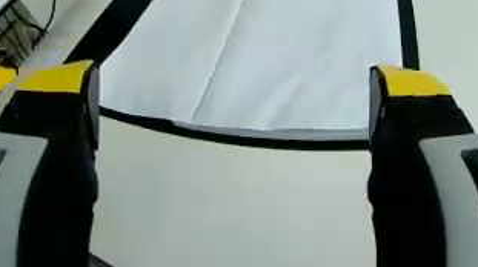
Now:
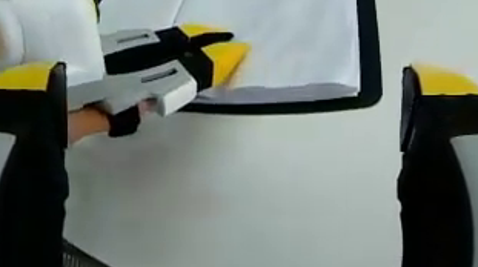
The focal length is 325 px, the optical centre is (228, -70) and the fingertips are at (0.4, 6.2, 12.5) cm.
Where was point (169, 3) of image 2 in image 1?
[215, 34]
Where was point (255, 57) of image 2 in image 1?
[305, 96]
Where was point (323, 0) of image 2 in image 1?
[371, 46]
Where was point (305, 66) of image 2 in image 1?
[356, 108]
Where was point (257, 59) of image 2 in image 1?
[307, 97]
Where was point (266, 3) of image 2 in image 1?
[314, 45]
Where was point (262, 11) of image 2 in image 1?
[310, 52]
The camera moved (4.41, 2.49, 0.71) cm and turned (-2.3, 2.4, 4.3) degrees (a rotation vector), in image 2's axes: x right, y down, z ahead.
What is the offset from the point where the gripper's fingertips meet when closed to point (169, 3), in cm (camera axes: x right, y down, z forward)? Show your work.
In image 1: (215, 34)
Lens distortion: small
With the camera's turn undone = (215, 34) rotated by (2.3, -2.4, -4.3) degrees = (209, 21)
Disparity in x = 209 - 169 = 40 px
Pixels from centre = 209 - 228 = -19 px
Depth = (focal length * move right - pixels from centre * move ahead) / disparity = (325 * 4.41 - (-19) * 0.71) / 40 = (1433.25 - (-13.49)) / 40 = 1446.74 / 40 = 36.2 cm
Right of the camera: about -6.7 cm
Down from the camera: about 8.4 cm
From the fingertips = (right, down, depth) - fingertips = (-6.7, 8.4, 36.2) - (0.4, 6.2, 12.5) = (-7.1, 2.2, 23.7) cm
Would closing now pinch that exact spot? no
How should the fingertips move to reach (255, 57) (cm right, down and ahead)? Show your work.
In image 1: (305, 96)
Lens distortion: too large to triangulate
Estimated depth: about 24.3 cm
Right of the camera: about 2.2 cm
Down from the camera: about 10.1 cm
From the fingertips = (right, down, depth) - fingertips = (2.2, 10.1, 24.3) - (0.4, 6.2, 12.5) = (1.8, 3.9, 11.8) cm
Would closing now pinch that exact spot? no
